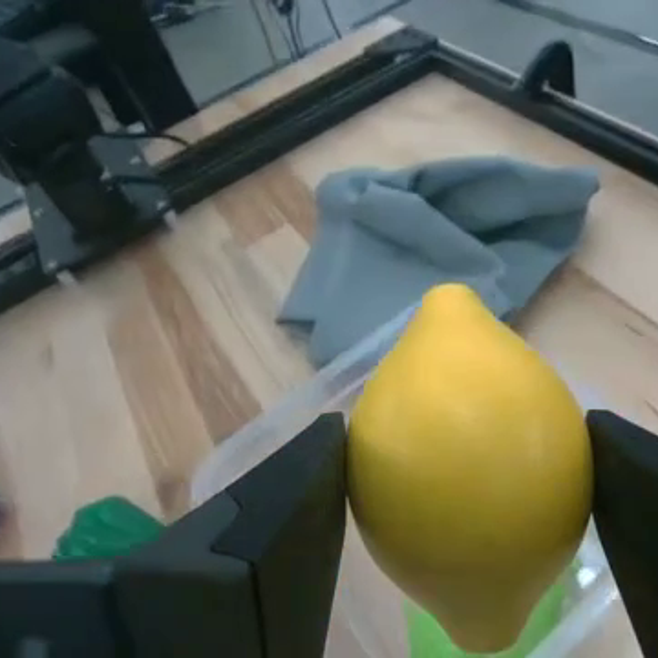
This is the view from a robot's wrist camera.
Does the fruit @ <470, 472> stretch wider than 0.71 in? (yes/no)
Answer:
yes
How far from the camera would you say the fruit @ <470, 472> is? In inches, please. Digits only.
Answer:
3
